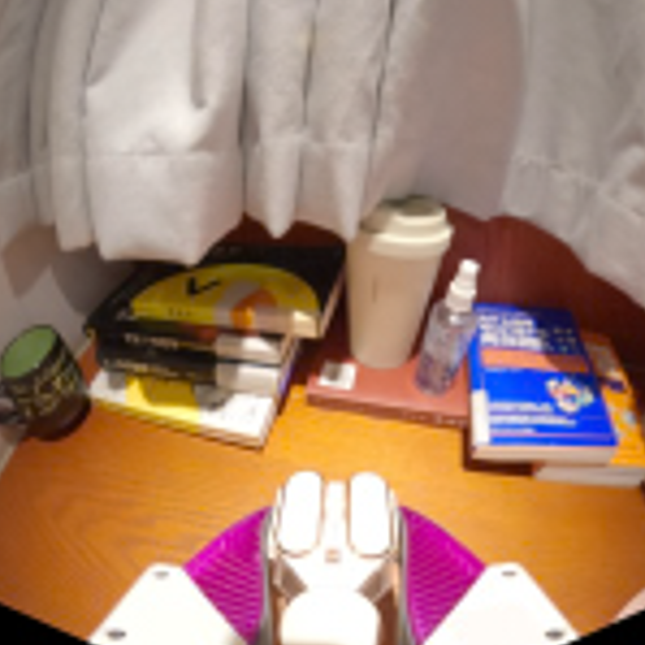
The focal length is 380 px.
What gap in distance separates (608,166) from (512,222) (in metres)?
0.154

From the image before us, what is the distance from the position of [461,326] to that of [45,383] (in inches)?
15.19

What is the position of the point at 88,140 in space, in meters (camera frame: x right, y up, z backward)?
(-0.150, 0.123, -0.188)

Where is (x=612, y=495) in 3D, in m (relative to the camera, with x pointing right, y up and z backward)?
(0.300, -0.167, -0.270)

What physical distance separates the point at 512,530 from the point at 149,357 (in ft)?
1.250

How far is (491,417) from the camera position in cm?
30.2

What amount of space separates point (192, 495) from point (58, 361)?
0.619 feet

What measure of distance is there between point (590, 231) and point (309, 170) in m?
0.234

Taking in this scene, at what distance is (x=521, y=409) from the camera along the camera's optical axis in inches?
11.95

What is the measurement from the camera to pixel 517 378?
1.091 ft

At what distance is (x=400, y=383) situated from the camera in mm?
364

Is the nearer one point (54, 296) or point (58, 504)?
point (58, 504)

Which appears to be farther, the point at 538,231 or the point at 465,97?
the point at 538,231

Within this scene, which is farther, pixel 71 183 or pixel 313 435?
pixel 313 435

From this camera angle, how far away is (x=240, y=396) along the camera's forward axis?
0.344 metres

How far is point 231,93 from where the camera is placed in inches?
7.02

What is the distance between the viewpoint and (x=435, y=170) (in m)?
0.293

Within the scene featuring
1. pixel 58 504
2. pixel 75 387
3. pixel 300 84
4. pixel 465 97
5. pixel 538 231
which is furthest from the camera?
pixel 538 231

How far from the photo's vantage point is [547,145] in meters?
0.295

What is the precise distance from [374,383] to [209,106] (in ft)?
0.930

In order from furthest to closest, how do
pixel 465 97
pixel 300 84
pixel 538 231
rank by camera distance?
pixel 538 231
pixel 465 97
pixel 300 84

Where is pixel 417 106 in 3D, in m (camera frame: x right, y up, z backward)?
(0.062, 0.148, -0.218)

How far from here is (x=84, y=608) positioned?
0.622ft
